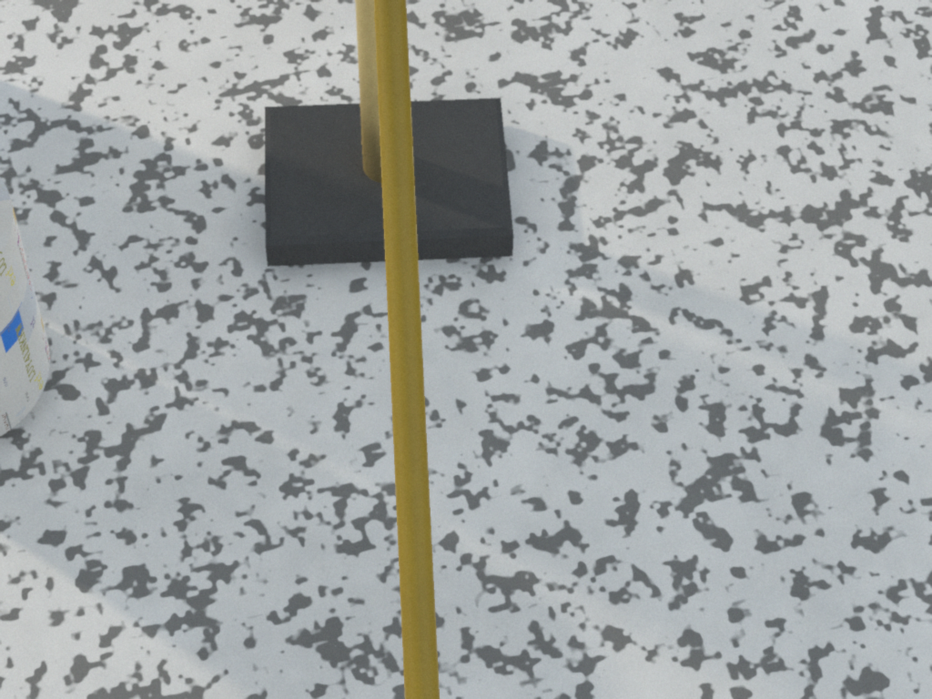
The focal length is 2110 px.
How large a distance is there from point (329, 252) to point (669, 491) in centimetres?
13.9

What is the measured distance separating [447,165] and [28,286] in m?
0.15

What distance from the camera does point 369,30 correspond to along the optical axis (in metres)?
0.65

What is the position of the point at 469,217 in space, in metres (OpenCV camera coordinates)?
(0.001, -0.044, 0.699)

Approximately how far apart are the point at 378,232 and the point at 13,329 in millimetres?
128

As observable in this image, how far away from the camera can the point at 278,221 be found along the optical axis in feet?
2.29

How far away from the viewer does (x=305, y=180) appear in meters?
0.71

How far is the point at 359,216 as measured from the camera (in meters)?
0.70

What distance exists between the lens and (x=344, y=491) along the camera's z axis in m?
0.65

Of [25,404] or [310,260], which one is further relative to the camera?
[310,260]

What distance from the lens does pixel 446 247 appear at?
0.70 meters

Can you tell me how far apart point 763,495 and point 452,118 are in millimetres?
173

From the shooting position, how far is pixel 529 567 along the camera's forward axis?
63.8 cm

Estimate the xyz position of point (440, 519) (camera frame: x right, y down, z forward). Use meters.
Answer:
(-0.008, 0.052, 0.648)

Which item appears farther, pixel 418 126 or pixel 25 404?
pixel 418 126

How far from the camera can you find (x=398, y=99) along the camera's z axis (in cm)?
40.7

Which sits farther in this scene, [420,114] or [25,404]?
[420,114]

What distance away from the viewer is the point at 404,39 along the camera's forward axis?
1.343 ft

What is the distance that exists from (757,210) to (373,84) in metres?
0.14

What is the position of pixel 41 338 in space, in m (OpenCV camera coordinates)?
(-0.133, -0.004, 0.660)

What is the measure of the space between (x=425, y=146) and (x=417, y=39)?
6.6cm
